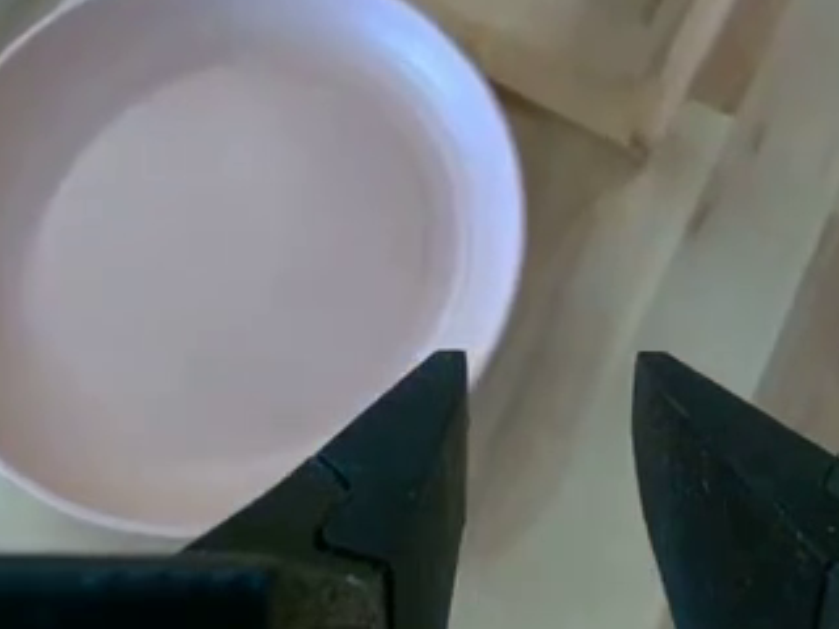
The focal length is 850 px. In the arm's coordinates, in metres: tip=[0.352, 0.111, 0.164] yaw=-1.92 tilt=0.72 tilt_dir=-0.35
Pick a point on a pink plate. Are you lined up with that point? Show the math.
Pink plate: at (221, 213)
Where the gripper would land if lowered vertically: (519, 499)
Error right in the picture ≈ -0.104 m
Error up in the picture ≈ 0.096 m
Picture right, in the arm's axes = (cos(yaw), sin(yaw)) = (cos(-1.92), sin(-1.92)) = (-0.342, -0.940)
Picture up, in the arm's axes = (-sin(yaw), cos(yaw)) = (0.940, -0.342)
Move = error right · picture right + error up · picture up = -0.104 · (-0.342, -0.940) + 0.096 · (0.940, -0.342) = (0.126, 0.065) m
Goal = tip + move = (0.352, 0.111) + (0.126, 0.065) = (0.478, 0.176) m
Distance to move = √(0.126² + 0.065²) = 0.142 m
Lined up (within 0.02 m)? 0.142 ≥ 0.02, so no
